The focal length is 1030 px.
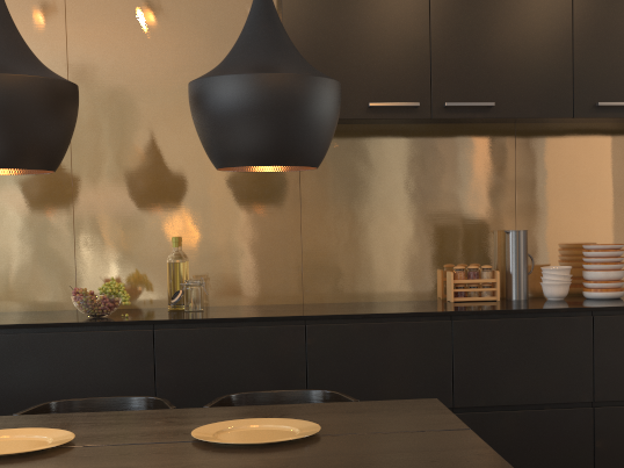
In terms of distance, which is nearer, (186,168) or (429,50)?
(429,50)

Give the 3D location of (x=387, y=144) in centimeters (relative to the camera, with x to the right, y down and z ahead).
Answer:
(37, -44, 505)

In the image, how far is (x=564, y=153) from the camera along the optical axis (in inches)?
201

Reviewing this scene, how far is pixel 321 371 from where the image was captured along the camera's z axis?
4.32 meters

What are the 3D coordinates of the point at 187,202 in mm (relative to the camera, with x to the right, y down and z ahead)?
(-594, -147, 4994)

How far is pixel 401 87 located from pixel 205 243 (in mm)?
1217

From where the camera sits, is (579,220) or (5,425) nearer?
(5,425)

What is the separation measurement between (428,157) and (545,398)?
1360 millimetres

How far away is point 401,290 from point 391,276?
9 cm

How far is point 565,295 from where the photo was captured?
4879 millimetres

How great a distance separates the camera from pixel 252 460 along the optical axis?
2.52 m

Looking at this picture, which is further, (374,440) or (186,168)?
(186,168)

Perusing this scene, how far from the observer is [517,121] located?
4.99 meters

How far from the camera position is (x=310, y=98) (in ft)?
8.73

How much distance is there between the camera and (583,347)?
4389 millimetres

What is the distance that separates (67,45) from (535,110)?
219 cm

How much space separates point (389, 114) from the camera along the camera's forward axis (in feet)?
15.0

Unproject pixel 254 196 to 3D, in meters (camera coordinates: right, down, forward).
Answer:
(-0.27, -0.18, 5.01)

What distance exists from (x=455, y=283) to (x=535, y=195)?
60 cm

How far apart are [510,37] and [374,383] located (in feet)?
5.44

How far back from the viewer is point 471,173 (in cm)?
507

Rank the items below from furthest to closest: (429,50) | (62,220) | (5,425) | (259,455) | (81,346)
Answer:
(62,220) → (429,50) → (81,346) → (5,425) → (259,455)

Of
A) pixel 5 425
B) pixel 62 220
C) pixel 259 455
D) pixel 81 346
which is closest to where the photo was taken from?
pixel 259 455
